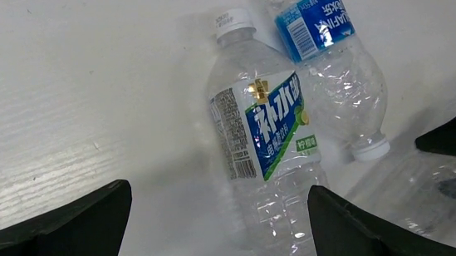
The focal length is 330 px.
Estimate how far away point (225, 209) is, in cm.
27.7
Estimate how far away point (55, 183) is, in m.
0.236
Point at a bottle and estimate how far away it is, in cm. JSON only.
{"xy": [268, 142], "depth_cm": 22.6}
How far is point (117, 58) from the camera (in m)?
0.258
